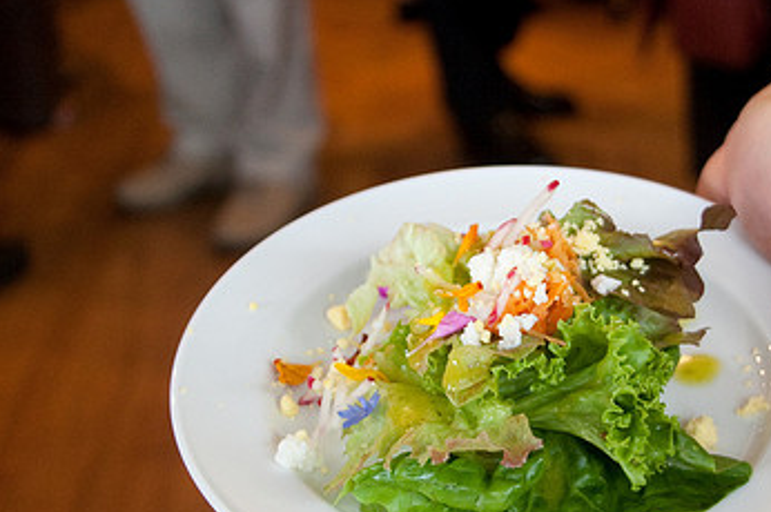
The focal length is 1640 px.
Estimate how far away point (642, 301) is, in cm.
112.7
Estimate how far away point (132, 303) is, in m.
2.44
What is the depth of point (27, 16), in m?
3.00
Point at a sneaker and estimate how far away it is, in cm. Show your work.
Location: (170, 183)
Edge pixels: (116, 199), (228, 168)
Size in pixels = sqrt((228 - 116)**2 + (199 - 168)**2) = 116 px
Real size ~ 19.0 cm
Depth = focal length * real size / size in pixels = 1640 * 19.0 / 116 = 268.6 cm
